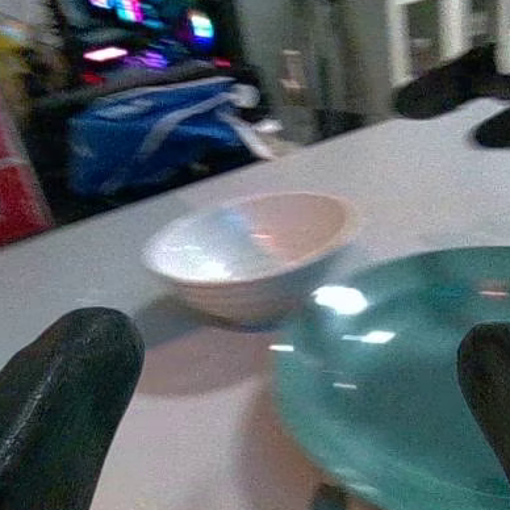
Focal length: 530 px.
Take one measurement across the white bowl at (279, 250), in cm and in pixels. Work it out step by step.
Actual size ≈ 13.0 cm
Opposite edges: (174, 286), (354, 226)
Size in pixels = sqrt((354 - 174)^2 + (286 - 226)^2) = 190 px
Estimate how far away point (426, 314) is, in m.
0.34
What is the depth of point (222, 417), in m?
0.31
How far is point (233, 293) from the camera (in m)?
0.34
